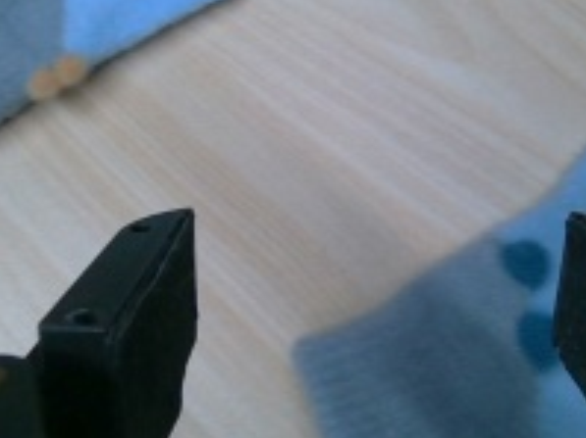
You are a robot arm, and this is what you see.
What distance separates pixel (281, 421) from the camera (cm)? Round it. Pixel (281, 421) sits about 17 cm away.
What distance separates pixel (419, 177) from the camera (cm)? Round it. Pixel (419, 177) sits about 18 cm away.
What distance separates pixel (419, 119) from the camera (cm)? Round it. Pixel (419, 119) sits about 19 cm away.
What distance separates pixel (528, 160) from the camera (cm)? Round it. Pixel (528, 160) sits about 18 cm away.
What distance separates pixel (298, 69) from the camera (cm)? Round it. Pixel (298, 69) sits about 20 cm away.
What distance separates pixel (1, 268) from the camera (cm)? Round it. Pixel (1, 268) sits about 20 cm away.
